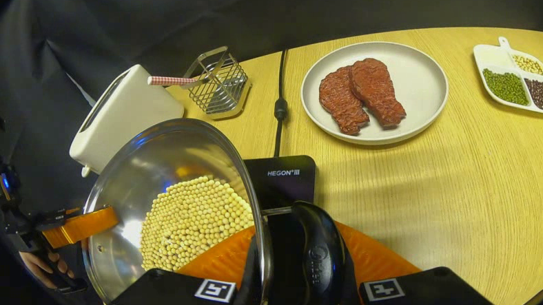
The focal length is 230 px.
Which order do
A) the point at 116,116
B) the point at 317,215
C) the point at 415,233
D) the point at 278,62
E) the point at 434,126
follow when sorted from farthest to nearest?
1. the point at 278,62
2. the point at 116,116
3. the point at 434,126
4. the point at 415,233
5. the point at 317,215

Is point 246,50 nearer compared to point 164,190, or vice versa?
point 164,190

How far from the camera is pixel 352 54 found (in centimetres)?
31.7

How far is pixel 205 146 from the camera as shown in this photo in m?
0.208

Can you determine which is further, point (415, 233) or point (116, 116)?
point (116, 116)

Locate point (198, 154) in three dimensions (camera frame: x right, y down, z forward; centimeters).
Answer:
(-7.5, 0.4, 22.0)

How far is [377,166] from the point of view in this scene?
0.231 meters

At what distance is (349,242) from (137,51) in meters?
0.639

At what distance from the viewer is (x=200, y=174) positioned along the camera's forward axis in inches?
9.23

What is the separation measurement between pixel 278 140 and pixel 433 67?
0.253 meters

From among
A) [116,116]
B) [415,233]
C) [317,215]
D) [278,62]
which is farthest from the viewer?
[278,62]

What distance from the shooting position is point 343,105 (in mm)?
271

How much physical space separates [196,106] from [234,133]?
0.151 meters

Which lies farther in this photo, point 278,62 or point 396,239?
point 278,62

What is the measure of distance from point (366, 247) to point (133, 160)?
10.43 inches

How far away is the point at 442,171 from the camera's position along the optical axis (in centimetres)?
18.9

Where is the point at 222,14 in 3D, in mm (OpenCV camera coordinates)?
(-116, -325, 377)

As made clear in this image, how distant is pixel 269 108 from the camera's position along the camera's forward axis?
0.348m

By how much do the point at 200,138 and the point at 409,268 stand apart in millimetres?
196

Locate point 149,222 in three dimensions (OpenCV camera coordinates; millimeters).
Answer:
(-153, 101, 233)

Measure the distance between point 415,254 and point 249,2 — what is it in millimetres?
526

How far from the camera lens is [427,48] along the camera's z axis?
0.282m

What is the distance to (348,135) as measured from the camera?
9.30 inches
